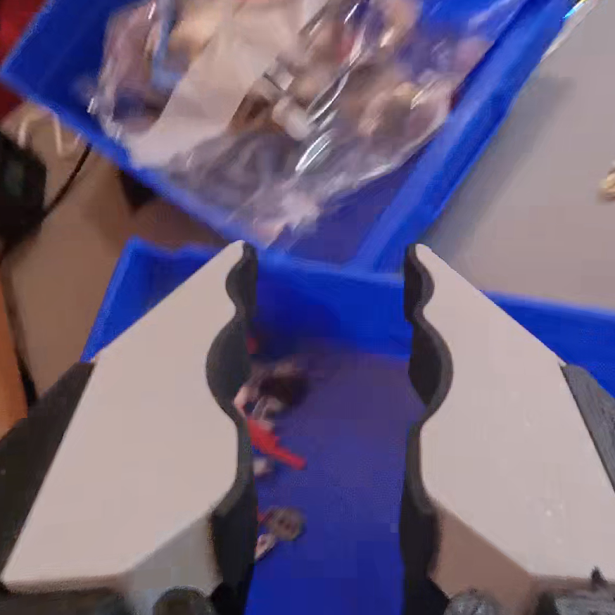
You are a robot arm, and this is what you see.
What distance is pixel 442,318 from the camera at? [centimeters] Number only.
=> 10.4
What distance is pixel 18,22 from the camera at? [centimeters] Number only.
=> 150.7
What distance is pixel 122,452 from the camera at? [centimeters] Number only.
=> 7.9
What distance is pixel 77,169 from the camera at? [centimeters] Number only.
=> 48.6
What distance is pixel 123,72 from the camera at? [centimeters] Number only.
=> 35.4
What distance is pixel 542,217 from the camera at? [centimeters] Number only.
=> 30.9
